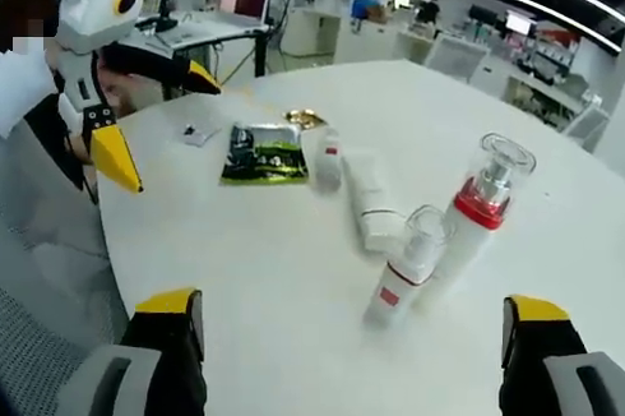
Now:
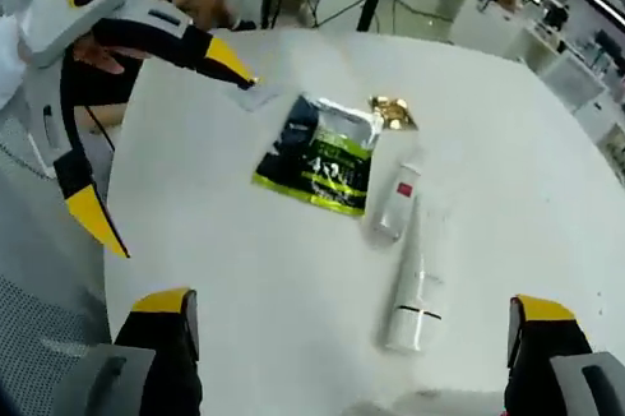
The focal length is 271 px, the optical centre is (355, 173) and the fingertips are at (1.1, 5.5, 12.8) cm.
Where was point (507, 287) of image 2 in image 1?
[443, 192]
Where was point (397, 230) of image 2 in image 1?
[336, 173]
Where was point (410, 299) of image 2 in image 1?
[365, 208]
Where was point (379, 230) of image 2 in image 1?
[323, 180]
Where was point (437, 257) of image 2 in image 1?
[375, 178]
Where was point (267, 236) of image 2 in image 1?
[244, 213]
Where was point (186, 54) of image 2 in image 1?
[174, 72]
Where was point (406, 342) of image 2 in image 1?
[376, 232]
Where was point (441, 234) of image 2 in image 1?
[372, 167]
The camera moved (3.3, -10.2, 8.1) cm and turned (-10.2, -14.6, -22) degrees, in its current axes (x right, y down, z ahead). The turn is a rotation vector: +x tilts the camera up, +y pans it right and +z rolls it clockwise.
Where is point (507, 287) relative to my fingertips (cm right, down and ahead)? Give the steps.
In image 1: (443, 192)
Lens distortion: too large to triangulate
Estimated depth ≈ 26.1 cm
Right of the camera ≈ 17.8 cm
Down from the camera ≈ 13.4 cm
Offset = (right, down, depth) − fingertips = (17.8, 13.4, 26.1) − (1.1, 5.5, 12.8) = (16.7, 7.9, 13.3) cm
Is that point where the fingertips would close? no
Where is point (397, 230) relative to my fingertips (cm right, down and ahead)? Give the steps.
In image 1: (336, 173)
Lens distortion: small
Without the rotation = (336, 173) rotated by (10.2, 14.6, 22) degrees = (415, 131)
Parallax in y = 131 − 230 = -99 px
Pixels from centre = 131 − 173 = -42 px
Depth = (focal length × move down − pixels from centre × move ahead) / parallax = (271 × (-10.2) − (-42) × 8.1) / (-99) = (-2764.2 − (-340.2)) / (-99) = -2424 / (-99) = 24.5 cm
Right of the camera ≈ 3.9 cm
Down from the camera ≈ 5.3 cm
Offset = (right, down, depth) − fingertips = (3.9, 5.3, 24.5) − (1.1, 5.5, 12.8) = (2.8, -0.2, 11.7) cm
Is that point where the fingertips would close? no
